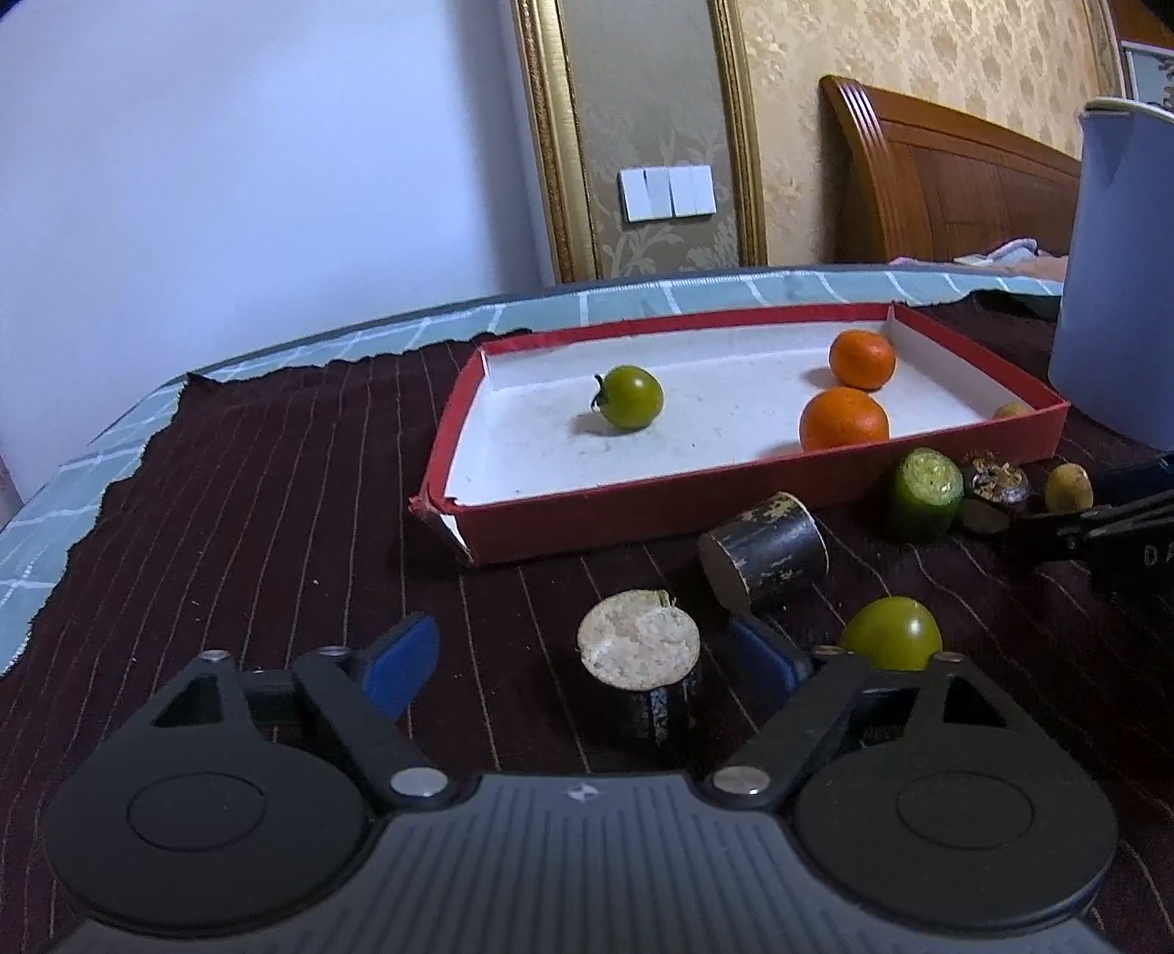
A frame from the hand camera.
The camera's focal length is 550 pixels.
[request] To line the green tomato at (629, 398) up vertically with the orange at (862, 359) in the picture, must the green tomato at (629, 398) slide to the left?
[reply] no
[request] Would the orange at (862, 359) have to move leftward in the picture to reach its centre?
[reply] yes
